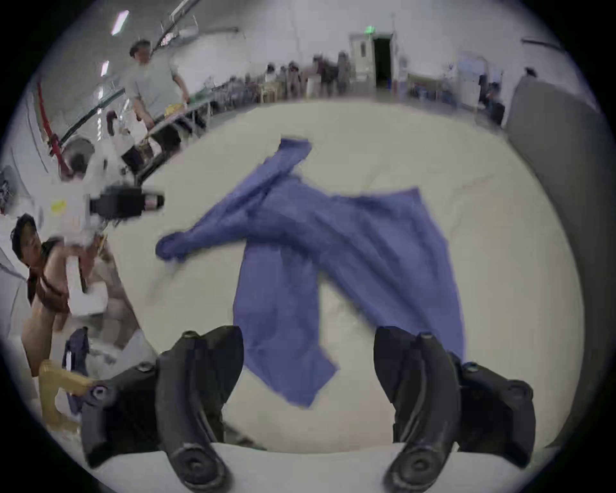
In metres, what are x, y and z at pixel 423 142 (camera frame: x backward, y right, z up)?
(-0.457, 0.380, 0.342)

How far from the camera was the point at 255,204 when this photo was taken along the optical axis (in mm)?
334

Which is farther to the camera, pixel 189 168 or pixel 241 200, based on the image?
pixel 189 168

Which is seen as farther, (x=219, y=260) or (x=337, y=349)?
(x=219, y=260)

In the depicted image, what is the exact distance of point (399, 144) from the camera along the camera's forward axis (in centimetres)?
45.2

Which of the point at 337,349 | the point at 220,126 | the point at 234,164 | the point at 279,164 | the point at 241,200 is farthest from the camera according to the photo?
the point at 220,126

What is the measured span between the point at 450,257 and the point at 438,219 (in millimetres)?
81

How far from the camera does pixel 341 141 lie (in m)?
0.494

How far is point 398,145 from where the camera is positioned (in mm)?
447

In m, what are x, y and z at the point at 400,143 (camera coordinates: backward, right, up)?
(-0.458, 0.287, 0.318)

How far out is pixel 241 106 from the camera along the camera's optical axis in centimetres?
486.0

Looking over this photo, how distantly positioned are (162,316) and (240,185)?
322 mm

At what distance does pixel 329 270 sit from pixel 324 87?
514.5 cm

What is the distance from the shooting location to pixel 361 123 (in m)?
0.596

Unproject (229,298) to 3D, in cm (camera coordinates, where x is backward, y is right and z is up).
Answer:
(-24.8, -11.7, -7.6)

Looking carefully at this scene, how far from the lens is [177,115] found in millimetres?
781

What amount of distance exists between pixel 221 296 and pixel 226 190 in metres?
0.293

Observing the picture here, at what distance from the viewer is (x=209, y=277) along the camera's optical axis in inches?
10.80

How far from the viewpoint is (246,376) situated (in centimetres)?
18.5

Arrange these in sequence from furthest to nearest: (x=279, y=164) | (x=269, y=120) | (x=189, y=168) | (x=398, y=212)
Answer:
(x=269, y=120) → (x=189, y=168) → (x=279, y=164) → (x=398, y=212)

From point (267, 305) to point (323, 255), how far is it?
10.1 cm

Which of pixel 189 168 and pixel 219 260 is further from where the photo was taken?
pixel 189 168

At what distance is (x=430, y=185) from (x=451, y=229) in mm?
126
